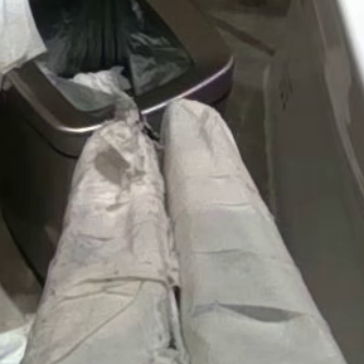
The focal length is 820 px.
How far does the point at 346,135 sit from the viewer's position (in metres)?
0.514

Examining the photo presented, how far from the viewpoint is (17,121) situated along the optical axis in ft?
2.148

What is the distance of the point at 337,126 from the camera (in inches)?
21.30

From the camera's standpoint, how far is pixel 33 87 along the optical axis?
0.637 m

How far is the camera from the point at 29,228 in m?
0.757

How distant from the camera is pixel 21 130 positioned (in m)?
0.653

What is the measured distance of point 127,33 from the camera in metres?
0.767
